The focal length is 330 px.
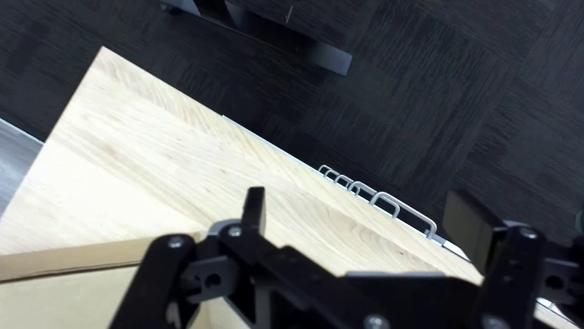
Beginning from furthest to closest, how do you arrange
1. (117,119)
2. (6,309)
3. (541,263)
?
(117,119), (6,309), (541,263)

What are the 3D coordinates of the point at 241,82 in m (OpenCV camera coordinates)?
(-0.191, -0.303, 1.227)

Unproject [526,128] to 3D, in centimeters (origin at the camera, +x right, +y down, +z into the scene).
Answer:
(89.8, -14.5, 129.6)

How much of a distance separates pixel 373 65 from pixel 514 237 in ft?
4.034

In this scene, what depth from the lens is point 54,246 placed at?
1.134 feet

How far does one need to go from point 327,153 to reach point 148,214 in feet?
3.141

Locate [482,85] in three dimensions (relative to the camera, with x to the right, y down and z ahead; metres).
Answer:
(0.722, -0.307, 1.280)

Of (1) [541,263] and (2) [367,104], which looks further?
(2) [367,104]

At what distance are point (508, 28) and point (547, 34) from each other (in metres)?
0.155

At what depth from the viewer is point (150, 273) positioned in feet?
0.305

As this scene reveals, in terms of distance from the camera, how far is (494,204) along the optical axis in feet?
4.281

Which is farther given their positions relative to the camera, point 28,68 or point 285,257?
point 28,68

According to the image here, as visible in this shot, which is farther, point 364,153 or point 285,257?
point 364,153

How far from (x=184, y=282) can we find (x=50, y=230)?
13.07 inches

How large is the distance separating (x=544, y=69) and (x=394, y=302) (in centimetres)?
157.6

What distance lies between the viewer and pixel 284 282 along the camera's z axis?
8.4 centimetres

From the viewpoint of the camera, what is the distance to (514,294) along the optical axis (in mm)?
79

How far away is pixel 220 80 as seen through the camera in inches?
48.09

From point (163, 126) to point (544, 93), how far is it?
1.471 metres

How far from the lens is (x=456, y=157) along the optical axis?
1.287m

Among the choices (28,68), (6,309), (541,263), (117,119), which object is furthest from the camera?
(28,68)

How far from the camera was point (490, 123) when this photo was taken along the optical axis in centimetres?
128.8

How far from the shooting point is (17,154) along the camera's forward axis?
1224 millimetres
